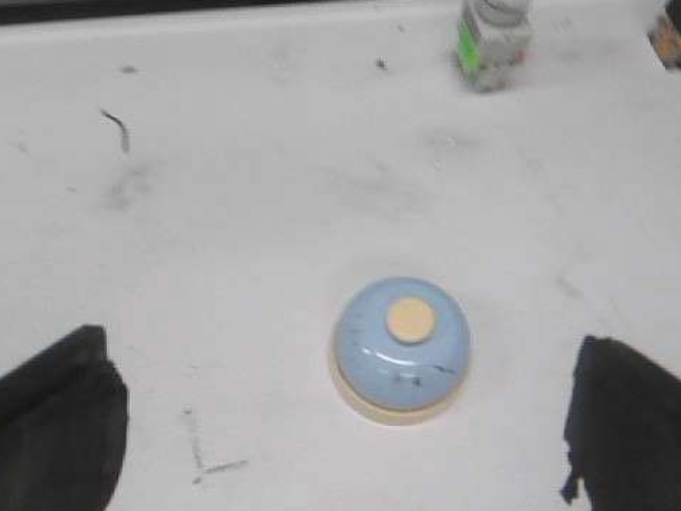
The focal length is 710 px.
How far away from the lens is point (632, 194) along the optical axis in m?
0.376

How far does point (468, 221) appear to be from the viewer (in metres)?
0.359

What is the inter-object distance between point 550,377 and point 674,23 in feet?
0.774

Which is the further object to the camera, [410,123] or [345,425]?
[410,123]

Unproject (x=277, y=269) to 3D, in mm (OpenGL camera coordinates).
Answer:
(-30, -6, -337)

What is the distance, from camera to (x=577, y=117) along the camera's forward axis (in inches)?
15.81

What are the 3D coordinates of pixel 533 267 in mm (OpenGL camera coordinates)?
(95, -6, -348)

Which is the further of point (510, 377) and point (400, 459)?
point (510, 377)

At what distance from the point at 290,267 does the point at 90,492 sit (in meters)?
0.242

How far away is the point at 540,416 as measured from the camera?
311mm

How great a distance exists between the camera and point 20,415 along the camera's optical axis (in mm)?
89

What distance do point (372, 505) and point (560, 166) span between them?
20.5cm

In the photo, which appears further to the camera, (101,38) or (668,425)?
(101,38)

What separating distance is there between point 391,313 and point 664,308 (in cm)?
14.6

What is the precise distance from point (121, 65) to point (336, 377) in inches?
8.45

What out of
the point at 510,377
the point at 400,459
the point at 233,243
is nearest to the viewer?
the point at 400,459

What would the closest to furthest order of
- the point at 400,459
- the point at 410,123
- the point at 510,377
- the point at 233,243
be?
the point at 400,459, the point at 510,377, the point at 233,243, the point at 410,123

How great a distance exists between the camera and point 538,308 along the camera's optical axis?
33.7cm

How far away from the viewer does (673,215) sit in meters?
0.371

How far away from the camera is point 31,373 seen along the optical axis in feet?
0.323

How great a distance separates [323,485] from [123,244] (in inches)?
5.63

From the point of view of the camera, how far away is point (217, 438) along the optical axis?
0.967ft

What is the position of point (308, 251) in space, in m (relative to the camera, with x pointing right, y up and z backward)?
(-0.016, 0.002, -0.343)
